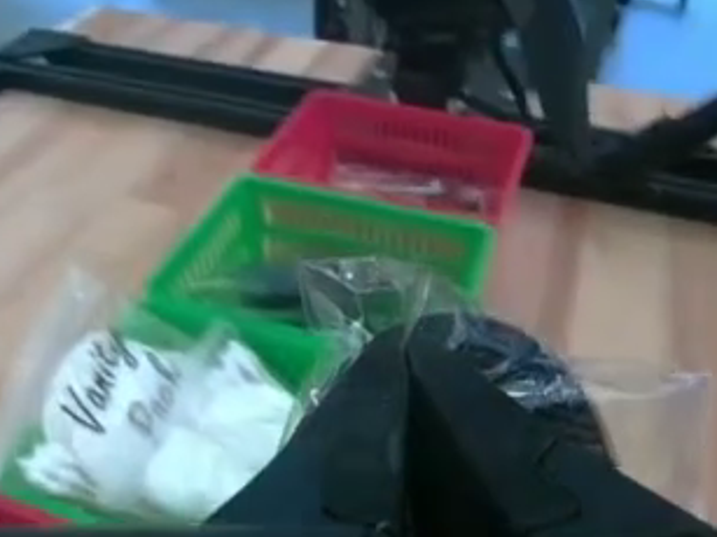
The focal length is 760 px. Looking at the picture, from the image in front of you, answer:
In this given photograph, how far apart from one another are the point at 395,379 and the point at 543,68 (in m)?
0.113

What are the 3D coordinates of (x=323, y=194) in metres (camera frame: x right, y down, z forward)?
(-0.020, -0.042, 0.428)

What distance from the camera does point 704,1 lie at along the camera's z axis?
10.274 ft

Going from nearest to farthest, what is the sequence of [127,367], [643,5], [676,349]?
[127,367], [676,349], [643,5]

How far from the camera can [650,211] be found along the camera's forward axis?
0.523 meters

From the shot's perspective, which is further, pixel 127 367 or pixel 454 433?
pixel 127 367

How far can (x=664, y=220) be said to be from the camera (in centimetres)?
51.6

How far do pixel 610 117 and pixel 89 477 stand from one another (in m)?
0.506

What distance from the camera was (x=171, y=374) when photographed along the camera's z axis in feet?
1.033

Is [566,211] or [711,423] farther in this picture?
[566,211]

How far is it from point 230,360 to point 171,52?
0.462 meters

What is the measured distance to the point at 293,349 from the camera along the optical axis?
1.103 feet

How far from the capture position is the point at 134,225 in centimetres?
49.4

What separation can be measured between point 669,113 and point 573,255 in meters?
0.231

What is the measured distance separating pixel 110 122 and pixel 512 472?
58.7 cm

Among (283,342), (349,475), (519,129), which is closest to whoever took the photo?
(349,475)

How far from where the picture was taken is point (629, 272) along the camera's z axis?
473 millimetres

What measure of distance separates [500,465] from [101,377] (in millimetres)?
256

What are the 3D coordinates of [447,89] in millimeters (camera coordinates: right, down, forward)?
(62, -124, 524)

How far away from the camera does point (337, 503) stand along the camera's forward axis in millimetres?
61

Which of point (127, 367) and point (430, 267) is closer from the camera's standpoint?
point (127, 367)

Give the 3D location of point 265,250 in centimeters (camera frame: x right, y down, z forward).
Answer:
(-5.7, -1.1, 45.9)

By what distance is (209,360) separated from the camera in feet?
1.064
